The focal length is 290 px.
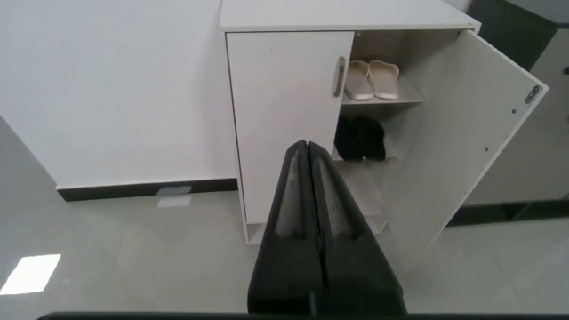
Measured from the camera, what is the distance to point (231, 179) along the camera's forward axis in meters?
1.135

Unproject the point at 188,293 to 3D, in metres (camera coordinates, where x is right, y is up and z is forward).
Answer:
(-0.291, -0.400, 0.893)

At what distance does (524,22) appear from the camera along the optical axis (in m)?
0.624

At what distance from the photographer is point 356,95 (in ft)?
2.341

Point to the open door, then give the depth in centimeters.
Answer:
[471, 132], 60.6 centimeters

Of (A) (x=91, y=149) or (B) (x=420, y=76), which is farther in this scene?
(A) (x=91, y=149)

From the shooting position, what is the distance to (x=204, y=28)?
0.740 m

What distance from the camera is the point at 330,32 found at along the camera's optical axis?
0.527 metres

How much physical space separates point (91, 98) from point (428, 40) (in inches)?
36.38

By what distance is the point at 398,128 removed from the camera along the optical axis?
866 mm

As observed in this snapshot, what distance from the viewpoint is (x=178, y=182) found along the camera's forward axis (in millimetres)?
1114

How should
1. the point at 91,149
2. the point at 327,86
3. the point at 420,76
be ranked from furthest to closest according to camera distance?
the point at 91,149, the point at 420,76, the point at 327,86

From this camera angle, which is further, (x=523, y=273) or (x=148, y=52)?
(x=523, y=273)

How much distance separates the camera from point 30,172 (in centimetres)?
121.0

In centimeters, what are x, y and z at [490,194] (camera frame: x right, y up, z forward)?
(71.6, -10.2, 98.2)

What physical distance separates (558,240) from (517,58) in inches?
32.88

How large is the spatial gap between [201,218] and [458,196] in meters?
0.836

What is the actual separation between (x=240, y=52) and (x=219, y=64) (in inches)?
12.03
